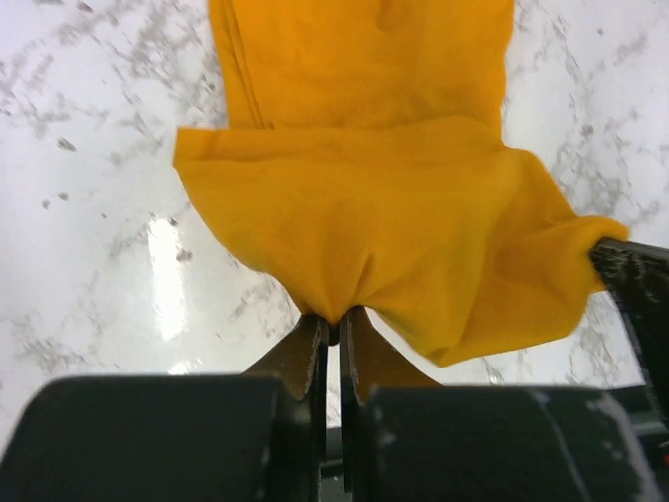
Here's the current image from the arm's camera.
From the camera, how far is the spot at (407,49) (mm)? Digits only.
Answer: 293
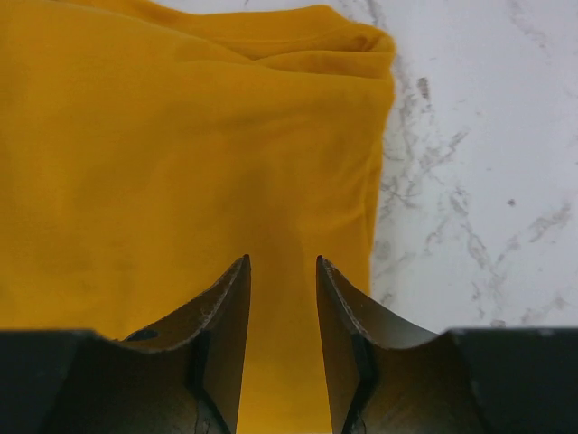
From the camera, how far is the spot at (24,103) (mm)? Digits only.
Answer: 142
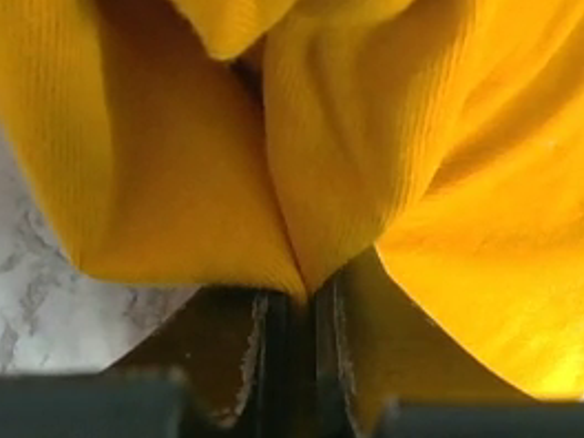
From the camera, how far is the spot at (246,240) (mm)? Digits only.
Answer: 108
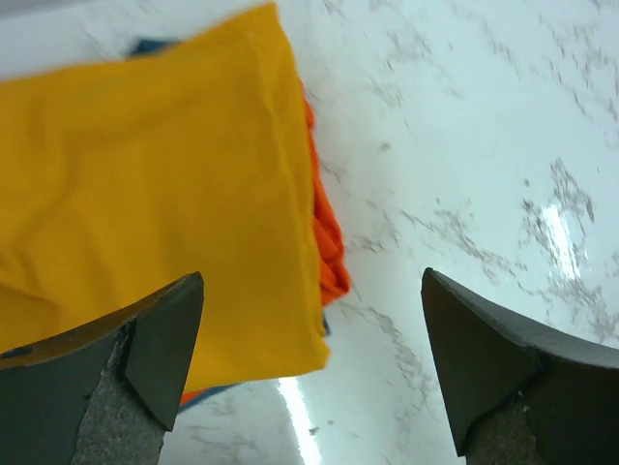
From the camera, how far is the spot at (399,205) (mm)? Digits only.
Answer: 308
